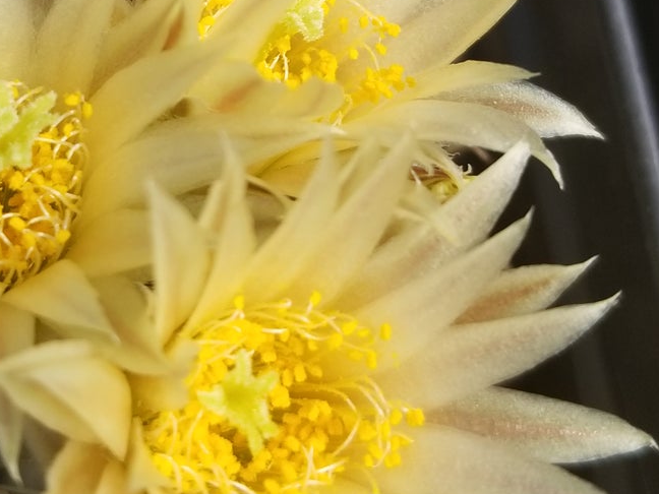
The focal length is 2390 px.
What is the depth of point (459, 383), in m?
0.10
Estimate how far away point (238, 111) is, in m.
0.10
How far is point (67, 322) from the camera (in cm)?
9.5
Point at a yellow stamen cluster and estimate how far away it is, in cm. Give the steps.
Location: (279, 413)
Endpoints: (156, 466), (376, 368)
Span in the image = √((376 - 156)² + (466 - 368)²) = 241 px
True span ≈ 1.0 cm
Depth = focal length × true span / span in the image = 2390 × 1.0 / 241 = 9.9 cm
